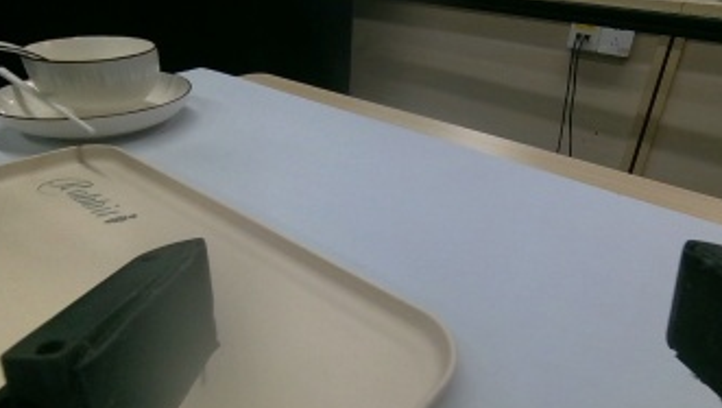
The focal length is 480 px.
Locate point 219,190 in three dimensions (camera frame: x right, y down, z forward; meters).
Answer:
(-0.109, -0.010, 0.378)

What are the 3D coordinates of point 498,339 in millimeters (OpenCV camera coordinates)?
(70, 69, 234)

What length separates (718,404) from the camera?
0.194 metres

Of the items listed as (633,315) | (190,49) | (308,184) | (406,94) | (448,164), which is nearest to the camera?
(633,315)

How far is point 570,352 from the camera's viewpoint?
0.225m

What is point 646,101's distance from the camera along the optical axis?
1.269m

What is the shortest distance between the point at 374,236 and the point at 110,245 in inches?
6.54

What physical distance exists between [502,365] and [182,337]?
0.180 meters

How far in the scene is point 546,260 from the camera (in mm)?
292

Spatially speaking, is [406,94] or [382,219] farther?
[406,94]

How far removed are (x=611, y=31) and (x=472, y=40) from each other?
434 mm

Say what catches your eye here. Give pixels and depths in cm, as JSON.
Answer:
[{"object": "dark-rimmed saucer", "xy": [90, 116], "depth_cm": 47.0}, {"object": "spoon", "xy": [40, 99], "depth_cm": 46.0}]

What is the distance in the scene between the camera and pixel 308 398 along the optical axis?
20.3cm

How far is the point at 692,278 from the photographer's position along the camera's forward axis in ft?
0.241

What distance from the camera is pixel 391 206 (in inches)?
14.01

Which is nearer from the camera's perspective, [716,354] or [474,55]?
[716,354]

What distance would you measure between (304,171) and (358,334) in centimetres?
20.2

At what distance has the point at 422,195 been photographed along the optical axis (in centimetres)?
37.2
